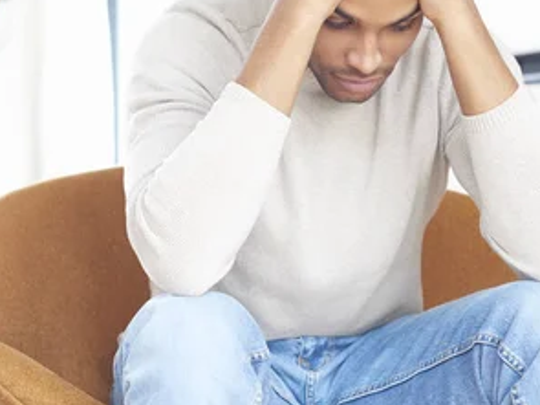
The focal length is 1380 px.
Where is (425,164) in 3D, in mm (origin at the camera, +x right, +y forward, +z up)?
(189, 1672, 47)

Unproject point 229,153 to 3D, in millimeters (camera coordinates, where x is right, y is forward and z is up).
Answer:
(-41, 1406, 50)

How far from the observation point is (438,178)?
5.63ft

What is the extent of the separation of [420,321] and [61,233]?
2.09ft

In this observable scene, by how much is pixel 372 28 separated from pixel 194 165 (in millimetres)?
265

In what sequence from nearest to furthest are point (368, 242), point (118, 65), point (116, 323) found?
point (368, 242) < point (116, 323) < point (118, 65)

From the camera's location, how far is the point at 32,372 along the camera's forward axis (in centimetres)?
160

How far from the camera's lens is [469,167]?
5.35ft

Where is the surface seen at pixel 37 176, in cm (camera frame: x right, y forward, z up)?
(-111, 668, 12)

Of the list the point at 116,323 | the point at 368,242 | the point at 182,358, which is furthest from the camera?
the point at 116,323

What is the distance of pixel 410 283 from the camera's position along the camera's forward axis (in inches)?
67.5

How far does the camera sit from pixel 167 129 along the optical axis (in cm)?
154

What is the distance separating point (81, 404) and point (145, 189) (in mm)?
277

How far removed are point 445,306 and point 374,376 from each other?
4.4 inches

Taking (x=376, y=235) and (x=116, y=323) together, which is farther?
(x=116, y=323)

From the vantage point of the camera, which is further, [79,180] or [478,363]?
[79,180]

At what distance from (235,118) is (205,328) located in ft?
0.72

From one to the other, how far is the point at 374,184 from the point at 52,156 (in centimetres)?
503

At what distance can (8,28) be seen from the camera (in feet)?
20.8

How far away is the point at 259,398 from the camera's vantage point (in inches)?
54.9

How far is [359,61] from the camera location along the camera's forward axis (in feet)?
4.99

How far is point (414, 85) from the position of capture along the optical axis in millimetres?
1690

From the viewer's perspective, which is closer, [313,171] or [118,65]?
[313,171]
